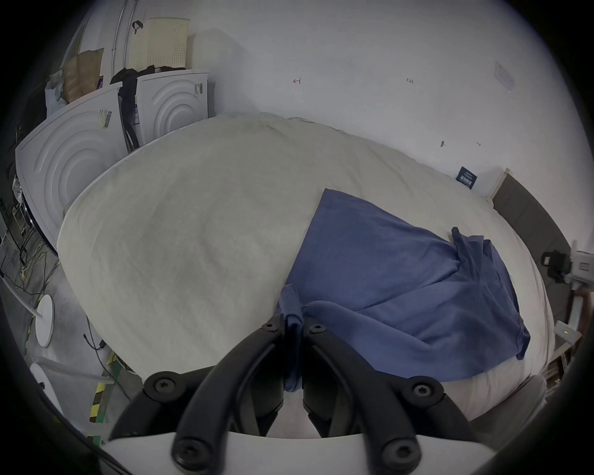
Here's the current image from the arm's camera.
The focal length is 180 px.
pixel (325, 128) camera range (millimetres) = 807
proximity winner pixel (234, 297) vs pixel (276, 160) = pixel (234, 297)
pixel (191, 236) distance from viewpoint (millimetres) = 225
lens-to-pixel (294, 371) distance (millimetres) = 84
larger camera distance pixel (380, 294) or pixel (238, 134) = pixel (238, 134)
